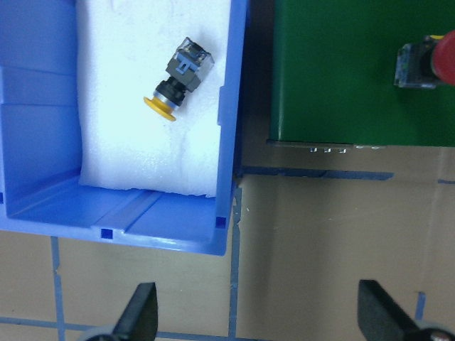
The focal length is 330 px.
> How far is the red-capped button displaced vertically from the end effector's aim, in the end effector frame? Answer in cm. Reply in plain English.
Around 13.0 centimeters up, I think.
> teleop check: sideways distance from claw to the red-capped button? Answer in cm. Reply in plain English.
I'd say 14.4 centimeters to the right.
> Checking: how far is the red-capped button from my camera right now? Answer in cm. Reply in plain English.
Depth: 24.2 centimeters.
